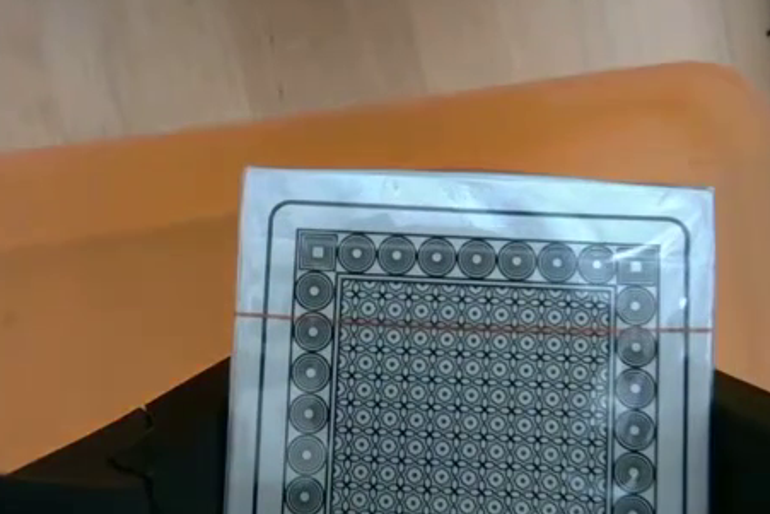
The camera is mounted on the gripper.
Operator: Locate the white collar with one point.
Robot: no white collar in view
